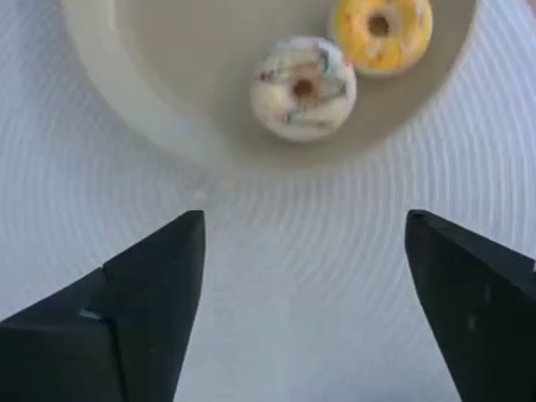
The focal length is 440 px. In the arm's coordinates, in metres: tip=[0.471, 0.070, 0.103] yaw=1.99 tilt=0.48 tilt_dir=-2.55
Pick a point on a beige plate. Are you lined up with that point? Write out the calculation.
Beige plate: pixel (117, 15)
Spot straight below the gripper: (315, 225)
Offset right in the picture ~ -0.100 m
Offset up in the picture ~ 0.106 m
Picture right, in the arm's axes = (cos(yaw), sin(yaw)) = (cos(1.99), sin(1.99)) = (-0.407, 0.913)
Picture up, in the arm's axes = (-sin(yaw), cos(yaw)) = (-0.913, -0.407)
Move = offset right * picture right + offset up * picture up = -0.100 * (-0.407, 0.913) + 0.106 * (-0.913, -0.407) = (-0.056, -0.134) m
New position = tip + move = (0.471, 0.070) + (-0.056, -0.134) = (0.415, -0.064) m
Length of the move = sqrt((-0.056)**2 + (-0.134)**2) = 0.145 m
Lined up (within 0.02 m)? 0.145 >= 0.02, so no
